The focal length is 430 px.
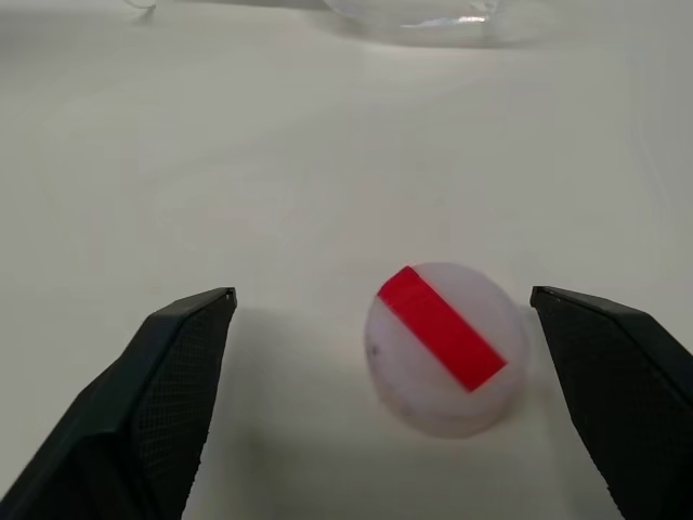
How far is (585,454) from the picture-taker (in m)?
0.09

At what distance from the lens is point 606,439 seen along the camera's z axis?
7.3 centimetres

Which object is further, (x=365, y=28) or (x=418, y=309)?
(x=365, y=28)

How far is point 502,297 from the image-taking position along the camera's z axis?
9.9cm

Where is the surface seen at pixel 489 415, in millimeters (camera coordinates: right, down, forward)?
(31, 32, 90)

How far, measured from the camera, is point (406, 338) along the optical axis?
0.307 feet

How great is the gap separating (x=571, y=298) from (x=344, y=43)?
17.3 cm

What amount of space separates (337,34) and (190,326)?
0.19 metres

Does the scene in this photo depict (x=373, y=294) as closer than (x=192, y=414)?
No

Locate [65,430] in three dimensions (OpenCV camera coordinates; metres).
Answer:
(-0.037, 0.022, 0.056)

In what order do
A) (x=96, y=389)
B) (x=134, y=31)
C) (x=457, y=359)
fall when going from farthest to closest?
(x=134, y=31) > (x=457, y=359) > (x=96, y=389)

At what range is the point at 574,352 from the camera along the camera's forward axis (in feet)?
0.27

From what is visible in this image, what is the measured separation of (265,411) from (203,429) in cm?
2.0

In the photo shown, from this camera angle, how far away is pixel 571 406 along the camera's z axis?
8.3 centimetres

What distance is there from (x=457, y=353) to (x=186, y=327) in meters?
0.05

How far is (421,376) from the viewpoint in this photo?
9.0cm

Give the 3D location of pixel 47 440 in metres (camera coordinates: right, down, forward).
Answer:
(-0.040, 0.023, 0.055)

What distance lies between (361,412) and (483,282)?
0.136 ft

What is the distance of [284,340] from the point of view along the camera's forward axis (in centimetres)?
10.6

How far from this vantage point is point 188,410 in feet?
0.24

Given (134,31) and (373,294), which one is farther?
(134,31)

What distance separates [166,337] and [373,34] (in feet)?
0.64

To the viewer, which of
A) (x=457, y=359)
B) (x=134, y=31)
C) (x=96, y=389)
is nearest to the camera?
(x=96, y=389)
